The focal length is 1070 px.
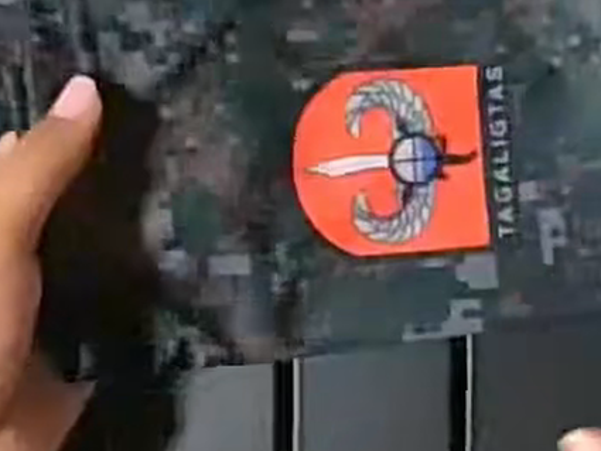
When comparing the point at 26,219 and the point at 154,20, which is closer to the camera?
the point at 26,219

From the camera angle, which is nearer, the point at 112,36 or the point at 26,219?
the point at 26,219

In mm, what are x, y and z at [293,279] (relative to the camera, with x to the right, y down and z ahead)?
(-2, 17, 347)

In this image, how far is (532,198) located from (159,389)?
138mm

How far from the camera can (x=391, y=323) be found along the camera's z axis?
0.347 m

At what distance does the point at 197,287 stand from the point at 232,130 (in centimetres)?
5.0

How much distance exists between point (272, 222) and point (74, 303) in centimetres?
6.5

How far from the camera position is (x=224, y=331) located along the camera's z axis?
1.123 ft

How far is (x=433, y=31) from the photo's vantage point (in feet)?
1.150

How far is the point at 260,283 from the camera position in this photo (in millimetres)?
345

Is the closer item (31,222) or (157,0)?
(31,222)

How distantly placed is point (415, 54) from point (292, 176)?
0.185 ft

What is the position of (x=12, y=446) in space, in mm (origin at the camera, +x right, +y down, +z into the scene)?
(-78, 60, 301)

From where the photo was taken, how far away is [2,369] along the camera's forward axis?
11.47 inches

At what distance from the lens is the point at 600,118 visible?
34.5 cm

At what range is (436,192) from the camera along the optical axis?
354mm

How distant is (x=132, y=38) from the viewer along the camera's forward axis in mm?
336

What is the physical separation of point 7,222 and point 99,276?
0.043 m

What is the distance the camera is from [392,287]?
0.348 m

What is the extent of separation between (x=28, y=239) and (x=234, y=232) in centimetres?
6.8

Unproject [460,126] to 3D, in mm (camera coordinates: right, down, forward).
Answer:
(53, -33, 352)
